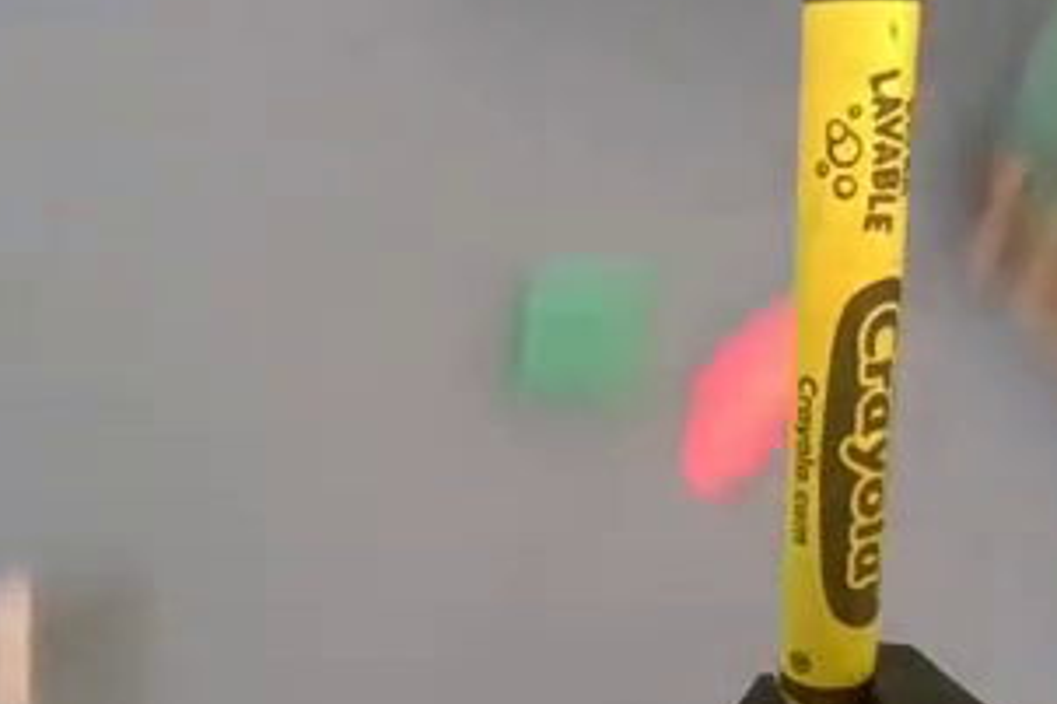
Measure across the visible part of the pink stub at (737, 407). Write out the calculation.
Physical span ~ 2.8 cm
Opposite edges: (732, 486), (744, 326)
Span in pixels = sqrt((744 - 732)**2 + (486 - 326)**2) = 160 px
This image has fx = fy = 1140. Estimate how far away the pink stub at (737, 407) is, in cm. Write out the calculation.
Depth = focal length * physical span / span in pixels = 1140 * 2.8 / 160 = 19.9 cm
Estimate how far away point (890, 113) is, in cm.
7.8
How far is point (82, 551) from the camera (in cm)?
16.1
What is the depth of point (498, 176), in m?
0.19
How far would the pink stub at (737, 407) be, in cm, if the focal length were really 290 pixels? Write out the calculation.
Depth = focal length * physical span / span in pixels = 290 * 2.8 / 160 = 5.1 cm
